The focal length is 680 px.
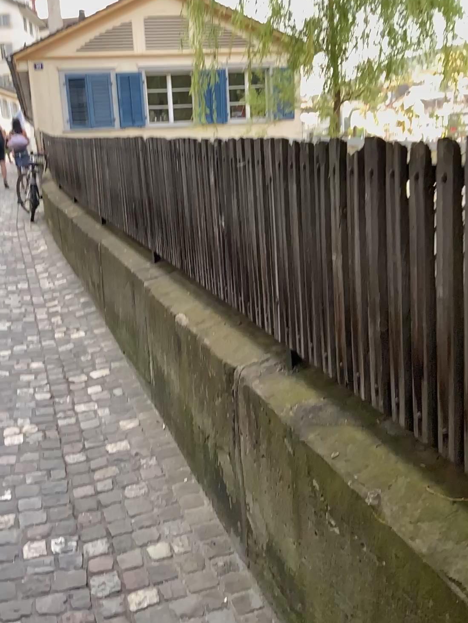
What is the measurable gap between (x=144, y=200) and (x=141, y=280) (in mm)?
415

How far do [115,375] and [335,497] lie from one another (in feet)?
8.51

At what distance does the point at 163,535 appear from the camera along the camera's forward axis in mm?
2454

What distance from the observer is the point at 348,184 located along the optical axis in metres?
1.49

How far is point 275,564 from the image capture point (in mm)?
1980

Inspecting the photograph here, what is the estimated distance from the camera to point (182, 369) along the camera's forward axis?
2747 mm

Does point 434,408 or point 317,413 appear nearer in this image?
point 434,408

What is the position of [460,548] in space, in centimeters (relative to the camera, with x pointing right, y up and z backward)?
(39, -41, -117)

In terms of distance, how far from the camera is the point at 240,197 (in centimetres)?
218

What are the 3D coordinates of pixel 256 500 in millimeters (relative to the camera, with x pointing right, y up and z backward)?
(68, -580, -2084)

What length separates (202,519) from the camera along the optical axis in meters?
2.52

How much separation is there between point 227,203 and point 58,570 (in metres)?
1.37

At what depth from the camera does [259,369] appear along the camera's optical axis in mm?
2061

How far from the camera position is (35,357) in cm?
431

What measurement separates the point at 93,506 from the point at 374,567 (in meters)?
1.55

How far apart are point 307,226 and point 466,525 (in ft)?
2.68

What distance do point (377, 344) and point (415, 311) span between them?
0.57ft

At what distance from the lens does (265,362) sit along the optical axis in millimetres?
2101

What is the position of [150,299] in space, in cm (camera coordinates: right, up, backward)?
(-40, 6, -329)
